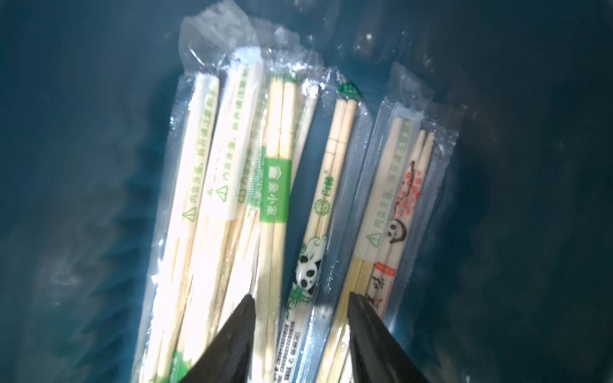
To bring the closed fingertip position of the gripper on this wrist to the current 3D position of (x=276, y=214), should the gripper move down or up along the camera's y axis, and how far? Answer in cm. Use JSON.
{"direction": "up", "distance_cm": 4.0}

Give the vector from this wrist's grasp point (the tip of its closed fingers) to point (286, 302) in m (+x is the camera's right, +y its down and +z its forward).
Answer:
(-0.009, 0.004, 0.018)

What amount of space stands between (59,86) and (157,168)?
0.045 m

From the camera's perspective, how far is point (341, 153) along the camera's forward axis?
4.09 inches

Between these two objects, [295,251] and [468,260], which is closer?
[468,260]

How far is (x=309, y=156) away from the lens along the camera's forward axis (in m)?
0.109

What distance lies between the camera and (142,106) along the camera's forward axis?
91mm

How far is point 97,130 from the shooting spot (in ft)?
0.258

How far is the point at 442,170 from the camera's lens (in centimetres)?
10.4

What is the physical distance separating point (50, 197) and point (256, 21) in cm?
9.2

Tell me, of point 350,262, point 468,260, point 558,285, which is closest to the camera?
point 558,285

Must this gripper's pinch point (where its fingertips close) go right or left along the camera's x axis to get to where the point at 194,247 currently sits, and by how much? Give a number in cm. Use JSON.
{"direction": "left", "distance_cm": 5.6}

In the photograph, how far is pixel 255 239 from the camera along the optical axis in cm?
10.8

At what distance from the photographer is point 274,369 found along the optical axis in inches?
4.52

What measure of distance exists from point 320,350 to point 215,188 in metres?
0.096

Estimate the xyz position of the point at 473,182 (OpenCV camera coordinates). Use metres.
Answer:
(0.073, -0.003, 0.091)

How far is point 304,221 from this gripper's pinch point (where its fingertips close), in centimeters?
4.0

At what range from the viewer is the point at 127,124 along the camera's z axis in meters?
0.088

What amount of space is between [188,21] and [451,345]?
0.161 m

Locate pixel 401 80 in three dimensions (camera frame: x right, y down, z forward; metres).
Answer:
(0.041, -0.043, 0.090)

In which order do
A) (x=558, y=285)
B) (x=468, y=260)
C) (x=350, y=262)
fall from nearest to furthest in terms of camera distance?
(x=558, y=285), (x=468, y=260), (x=350, y=262)

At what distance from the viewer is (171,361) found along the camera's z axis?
4.46 inches

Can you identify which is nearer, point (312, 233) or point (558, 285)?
point (558, 285)

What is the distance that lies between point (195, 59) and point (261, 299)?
109 mm

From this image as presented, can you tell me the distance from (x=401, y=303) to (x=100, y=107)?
151 millimetres

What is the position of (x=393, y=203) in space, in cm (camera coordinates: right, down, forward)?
(4.5, 0.6, 10.5)
